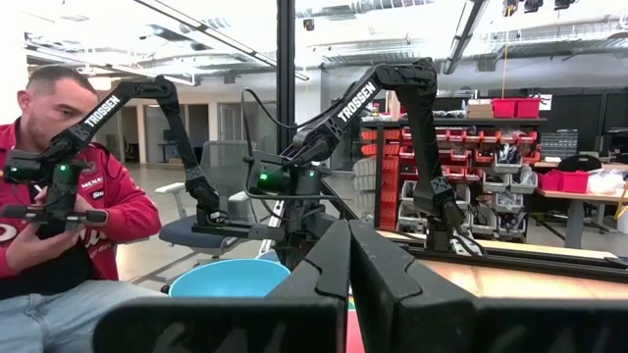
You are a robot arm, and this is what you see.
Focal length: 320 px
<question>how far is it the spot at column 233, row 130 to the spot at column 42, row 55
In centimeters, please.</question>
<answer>Around 276.5 cm</answer>
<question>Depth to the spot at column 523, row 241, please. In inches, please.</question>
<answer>Around 80.7 in</answer>
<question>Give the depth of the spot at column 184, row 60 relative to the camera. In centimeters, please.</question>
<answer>Around 474.5 cm</answer>
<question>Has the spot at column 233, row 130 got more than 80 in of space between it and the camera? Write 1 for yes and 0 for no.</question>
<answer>1</answer>
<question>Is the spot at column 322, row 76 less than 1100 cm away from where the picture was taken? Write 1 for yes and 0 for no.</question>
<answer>1</answer>
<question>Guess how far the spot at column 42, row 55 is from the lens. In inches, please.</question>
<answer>Around 171.1 in</answer>
